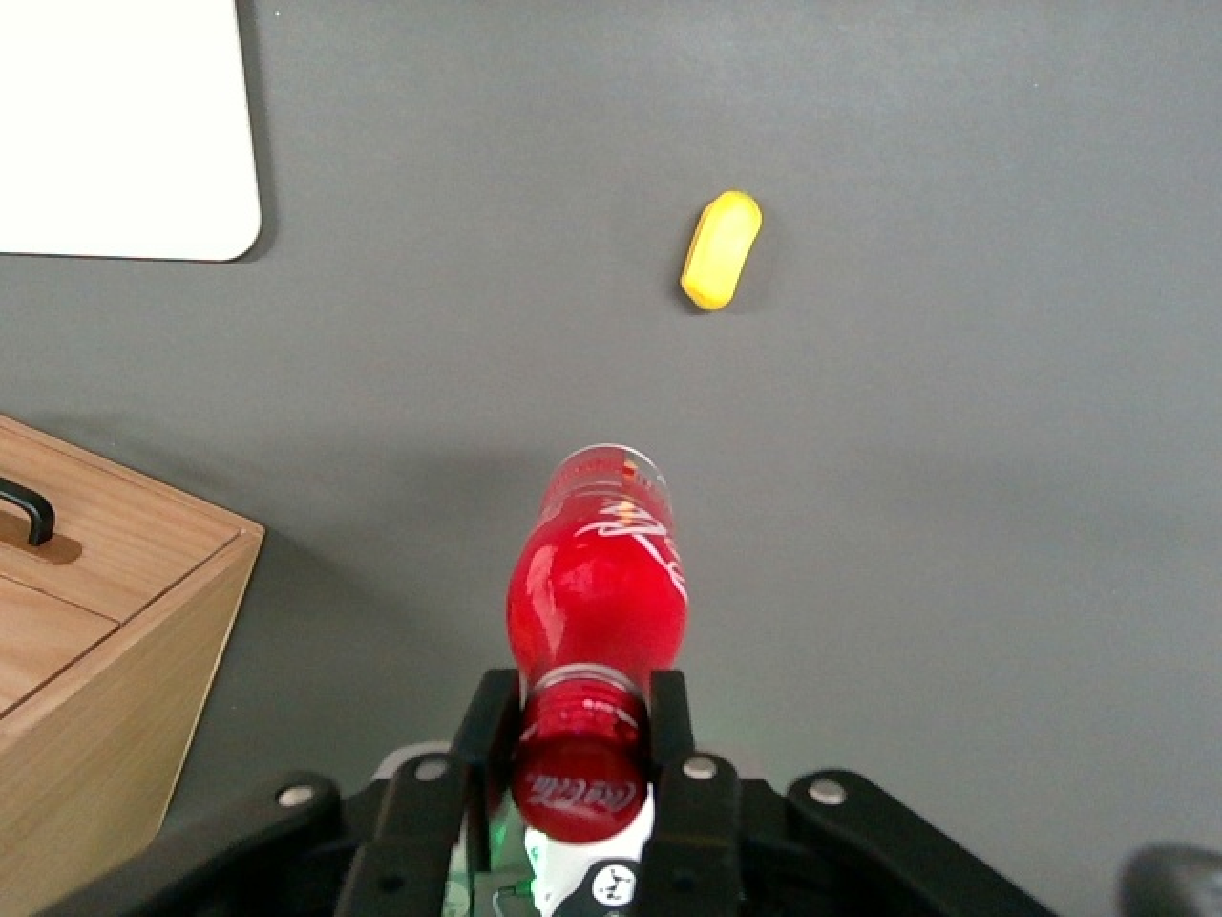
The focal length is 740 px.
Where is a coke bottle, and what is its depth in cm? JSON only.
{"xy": [596, 602], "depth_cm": 18.3}
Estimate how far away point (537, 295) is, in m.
0.555
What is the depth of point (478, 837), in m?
0.118
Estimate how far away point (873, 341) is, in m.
0.565
